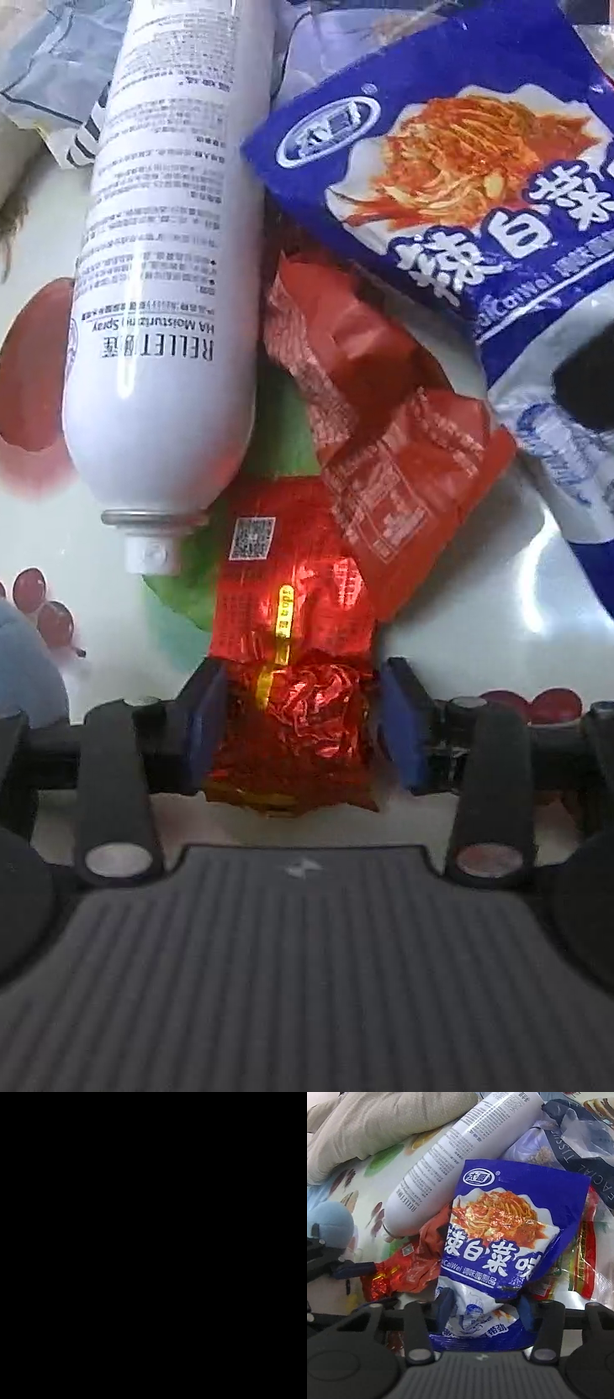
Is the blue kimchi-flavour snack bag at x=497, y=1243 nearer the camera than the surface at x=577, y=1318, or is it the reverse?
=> the surface at x=577, y=1318
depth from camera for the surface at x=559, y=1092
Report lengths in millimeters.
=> approx. 201 millimetres
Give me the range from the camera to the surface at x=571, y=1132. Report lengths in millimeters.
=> approx. 159 millimetres
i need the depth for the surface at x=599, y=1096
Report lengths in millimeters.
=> approx. 225 millimetres
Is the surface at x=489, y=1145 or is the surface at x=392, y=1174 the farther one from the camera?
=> the surface at x=392, y=1174
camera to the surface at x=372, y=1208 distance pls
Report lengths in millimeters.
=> approx. 344 millimetres
